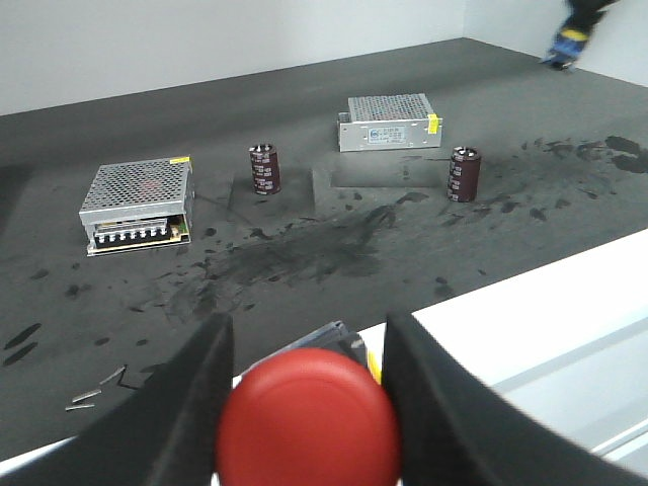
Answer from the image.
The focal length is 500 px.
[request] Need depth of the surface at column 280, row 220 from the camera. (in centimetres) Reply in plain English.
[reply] The estimated depth of the surface at column 280, row 220 from the camera is 51.5 centimetres.
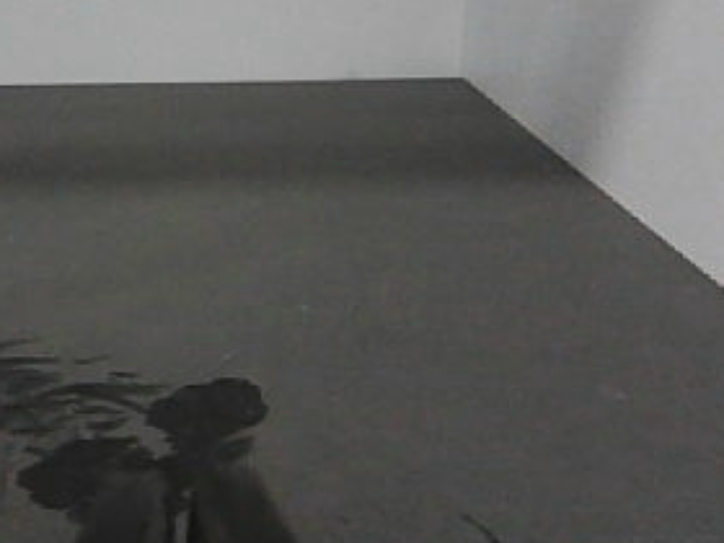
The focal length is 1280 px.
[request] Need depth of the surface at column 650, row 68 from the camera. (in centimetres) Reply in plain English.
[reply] The estimated depth of the surface at column 650, row 68 from the camera is 64.7 centimetres.
